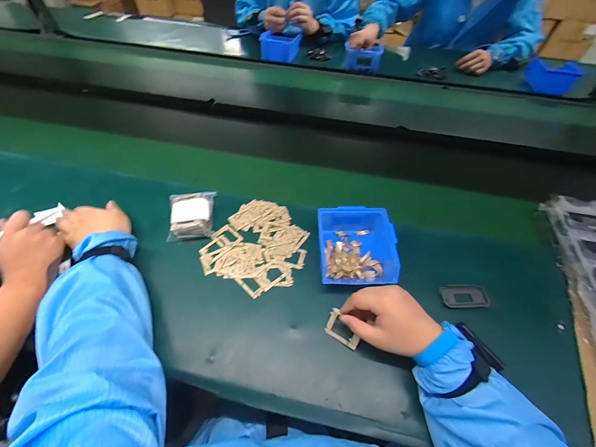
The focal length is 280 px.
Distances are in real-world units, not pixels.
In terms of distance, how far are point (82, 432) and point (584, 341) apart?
62.7 cm

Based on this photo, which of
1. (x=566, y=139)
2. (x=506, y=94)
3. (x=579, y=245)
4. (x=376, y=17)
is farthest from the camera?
(x=376, y=17)

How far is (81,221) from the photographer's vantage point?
495 millimetres

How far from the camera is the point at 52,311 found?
0.350 metres

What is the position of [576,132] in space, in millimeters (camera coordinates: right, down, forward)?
(828, -270, 822)

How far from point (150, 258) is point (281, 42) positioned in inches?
33.77

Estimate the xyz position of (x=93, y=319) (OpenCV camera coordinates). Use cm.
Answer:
(-24.5, 11.4, 33.1)

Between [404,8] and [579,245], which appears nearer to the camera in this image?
[579,245]

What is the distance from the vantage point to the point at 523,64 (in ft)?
3.353

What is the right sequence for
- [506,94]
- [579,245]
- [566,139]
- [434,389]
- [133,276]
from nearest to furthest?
[434,389] < [133,276] < [579,245] < [566,139] < [506,94]

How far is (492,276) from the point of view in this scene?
19.13 inches

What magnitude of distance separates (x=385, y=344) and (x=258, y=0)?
136.4 cm

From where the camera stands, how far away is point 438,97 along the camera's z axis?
125.9cm

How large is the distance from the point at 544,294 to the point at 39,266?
830 millimetres

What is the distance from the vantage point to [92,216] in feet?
1.624

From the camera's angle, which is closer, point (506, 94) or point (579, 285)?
point (579, 285)

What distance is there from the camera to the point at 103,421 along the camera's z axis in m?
0.234

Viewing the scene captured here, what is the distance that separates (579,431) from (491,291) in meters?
0.197

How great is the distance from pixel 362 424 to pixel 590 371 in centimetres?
33.5

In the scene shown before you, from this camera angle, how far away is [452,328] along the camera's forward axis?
1.186 feet

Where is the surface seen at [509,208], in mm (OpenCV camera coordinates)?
(440, -31, 575)

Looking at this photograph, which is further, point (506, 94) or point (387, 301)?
point (506, 94)

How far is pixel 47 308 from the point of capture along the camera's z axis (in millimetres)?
352
